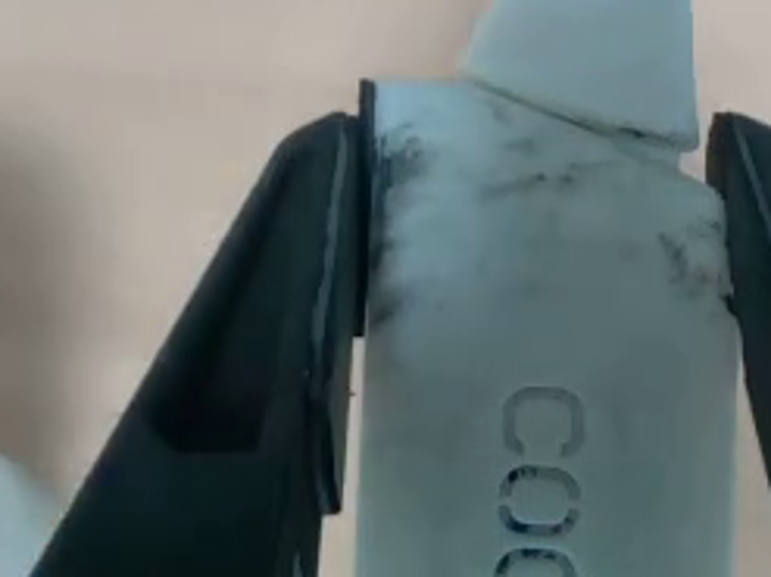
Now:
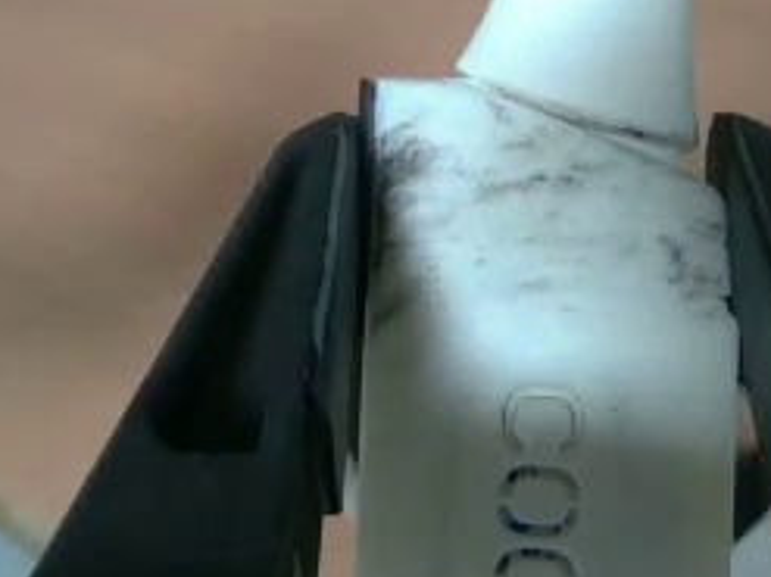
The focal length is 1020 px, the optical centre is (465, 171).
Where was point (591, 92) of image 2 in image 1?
moved
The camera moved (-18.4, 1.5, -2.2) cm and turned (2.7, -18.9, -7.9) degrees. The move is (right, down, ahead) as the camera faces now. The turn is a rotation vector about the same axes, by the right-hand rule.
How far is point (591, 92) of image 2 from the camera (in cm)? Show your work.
Same point in image 1: it moved, so can't triangulate
Depth by eye ~ 12.9 cm
